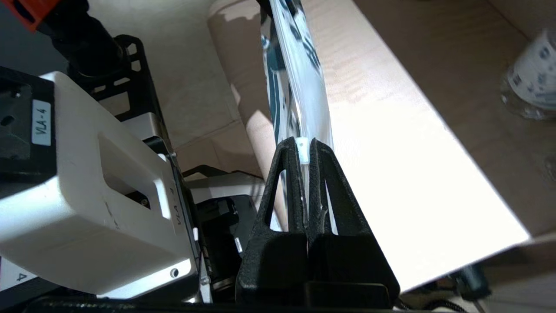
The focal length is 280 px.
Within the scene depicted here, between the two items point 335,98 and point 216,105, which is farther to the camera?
point 216,105

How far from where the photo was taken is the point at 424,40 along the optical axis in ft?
1.18

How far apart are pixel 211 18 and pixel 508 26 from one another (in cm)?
41.1

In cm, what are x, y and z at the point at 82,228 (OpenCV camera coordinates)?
(-15.1, 5.6, 21.5)

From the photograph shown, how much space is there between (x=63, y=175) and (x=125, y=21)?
6.314 feet

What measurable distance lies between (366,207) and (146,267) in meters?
0.27

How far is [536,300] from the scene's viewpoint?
1.874 feet

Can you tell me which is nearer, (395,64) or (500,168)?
(500,168)

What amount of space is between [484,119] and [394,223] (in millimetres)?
158

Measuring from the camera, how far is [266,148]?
33.4 cm

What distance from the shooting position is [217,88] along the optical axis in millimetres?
1381

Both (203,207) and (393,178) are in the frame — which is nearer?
(393,178)

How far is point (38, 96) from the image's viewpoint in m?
0.21

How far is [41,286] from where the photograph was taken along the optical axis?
1.119 feet

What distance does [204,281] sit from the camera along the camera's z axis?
15.80 inches

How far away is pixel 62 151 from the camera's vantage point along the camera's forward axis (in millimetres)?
207

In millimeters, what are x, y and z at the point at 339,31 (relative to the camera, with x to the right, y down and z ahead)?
(85, -171, 385)
